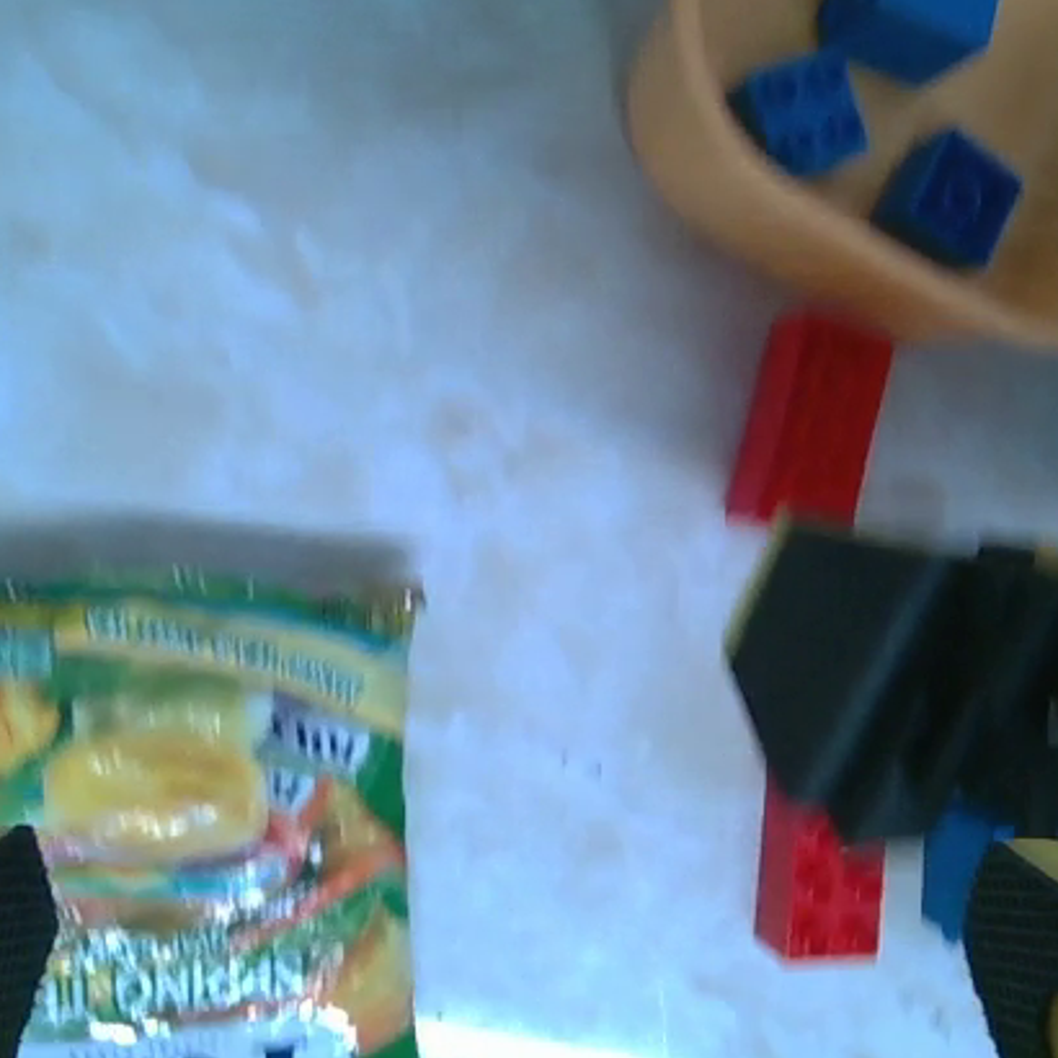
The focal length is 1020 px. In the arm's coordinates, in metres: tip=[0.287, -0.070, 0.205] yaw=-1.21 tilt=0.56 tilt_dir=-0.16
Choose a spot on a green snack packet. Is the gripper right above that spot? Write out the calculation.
Green snack packet: pixel (184, 816)
Spot straight below the gripper: (309, 663)
Offset right in the picture ≈ -0.031 m
Offset up in the picture ≈ -0.036 m
Picture right, in the arm's axes = (cos(yaw), sin(yaw)) = (cos(-1.21), sin(-1.21)) = (0.353, -0.936)
Picture up, in the arm's axes = (-sin(yaw), cos(yaw)) = (0.936, 0.353)
Move = offset right · picture right + offset up · picture up = -0.031 · (0.353, -0.936) + (-0.036) · (0.936, 0.353) = (-0.045, 0.016) m
New position = tip + move = (0.287, -0.070) + (-0.045, 0.016) = (0.242, -0.054) m
Distance to move = √((-0.045)² + 0.016²) = 0.048 m
Lined up (within 0.02 m)? 0.048 ≥ 0.02, so no
